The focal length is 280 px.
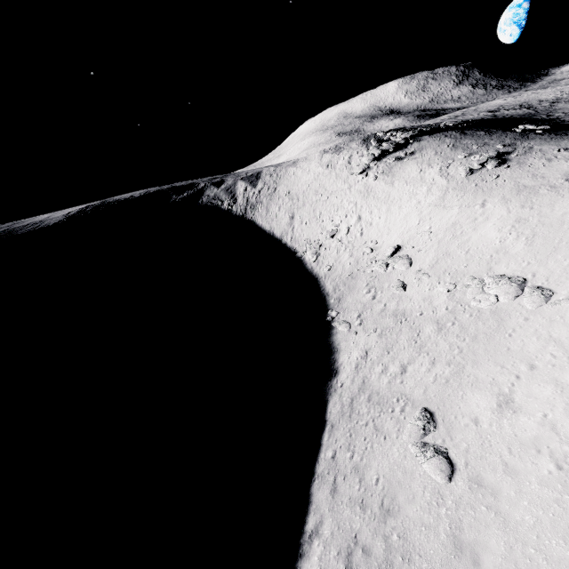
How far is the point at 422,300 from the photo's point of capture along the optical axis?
20.3 metres

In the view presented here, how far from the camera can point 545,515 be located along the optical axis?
771 cm

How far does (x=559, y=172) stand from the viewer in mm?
22547

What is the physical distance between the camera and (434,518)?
8.89 meters

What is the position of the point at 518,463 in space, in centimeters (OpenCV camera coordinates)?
(757, 579, 919)

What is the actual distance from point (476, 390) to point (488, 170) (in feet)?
80.8

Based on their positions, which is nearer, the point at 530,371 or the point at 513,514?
the point at 513,514

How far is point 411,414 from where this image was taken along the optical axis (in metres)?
12.9

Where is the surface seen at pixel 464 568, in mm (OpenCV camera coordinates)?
(4751, 7496, 7508)

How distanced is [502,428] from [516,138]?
34.1m

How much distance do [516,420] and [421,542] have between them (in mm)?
5568

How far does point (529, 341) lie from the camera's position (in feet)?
42.8

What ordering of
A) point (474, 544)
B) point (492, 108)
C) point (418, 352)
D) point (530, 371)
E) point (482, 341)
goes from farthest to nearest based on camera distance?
point (492, 108), point (418, 352), point (482, 341), point (530, 371), point (474, 544)

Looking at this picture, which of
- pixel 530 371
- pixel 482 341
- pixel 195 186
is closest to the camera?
pixel 530 371

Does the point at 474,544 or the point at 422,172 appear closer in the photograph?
the point at 474,544

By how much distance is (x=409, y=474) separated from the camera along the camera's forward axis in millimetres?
10500

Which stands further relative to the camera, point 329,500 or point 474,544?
point 329,500

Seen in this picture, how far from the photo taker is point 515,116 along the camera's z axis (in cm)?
4812

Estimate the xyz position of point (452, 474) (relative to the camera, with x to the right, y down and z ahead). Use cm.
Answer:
(579, 656, 984)

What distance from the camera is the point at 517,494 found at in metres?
8.44

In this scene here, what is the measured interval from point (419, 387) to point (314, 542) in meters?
8.13

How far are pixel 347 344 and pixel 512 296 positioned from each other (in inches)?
396

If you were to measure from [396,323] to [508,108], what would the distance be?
223 feet
